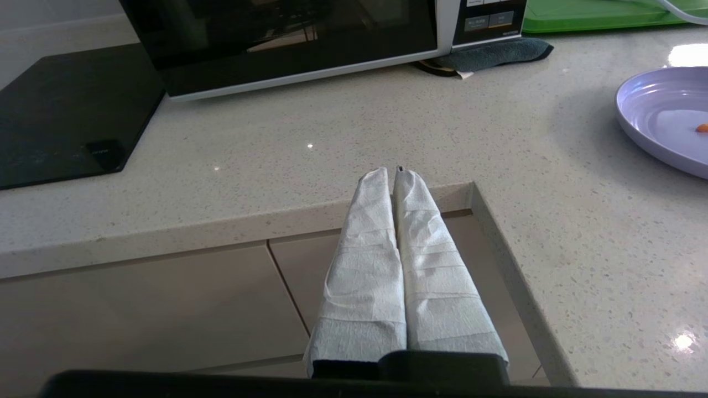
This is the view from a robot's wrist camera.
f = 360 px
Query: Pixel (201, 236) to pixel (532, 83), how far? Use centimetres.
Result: Approximately 42.2 centimetres.
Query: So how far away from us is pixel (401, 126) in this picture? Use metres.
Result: The depth is 0.413 metres.
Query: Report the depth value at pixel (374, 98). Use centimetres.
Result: About 46.0 centimetres from the camera.
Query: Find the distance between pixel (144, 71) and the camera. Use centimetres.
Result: The depth is 61.7 centimetres.
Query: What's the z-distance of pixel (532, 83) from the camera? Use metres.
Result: Roughly 0.443 metres from the viewpoint.
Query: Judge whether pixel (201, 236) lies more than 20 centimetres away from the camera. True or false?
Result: True
